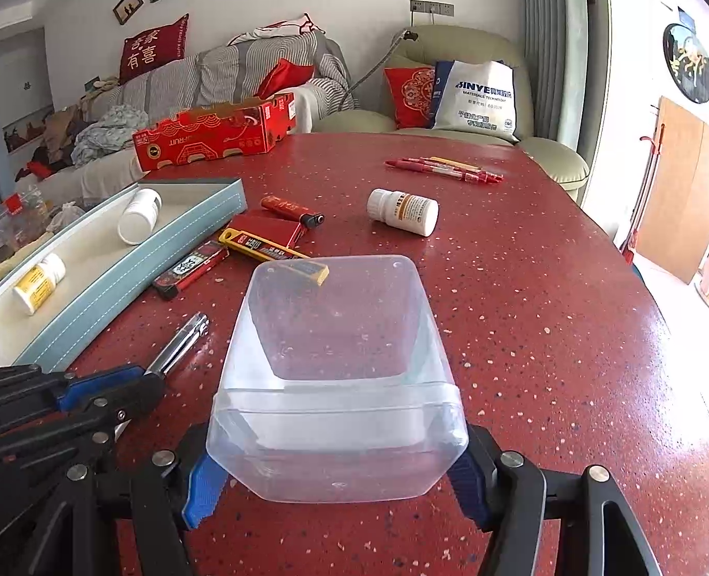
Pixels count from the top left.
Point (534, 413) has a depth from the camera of 5.5 inches.
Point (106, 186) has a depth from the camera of 51.6 inches.
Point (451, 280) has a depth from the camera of 8.9 inches.
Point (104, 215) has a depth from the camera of 12.7 inches.
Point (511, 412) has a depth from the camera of 5.6 inches.
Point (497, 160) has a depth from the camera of 19.4 inches.
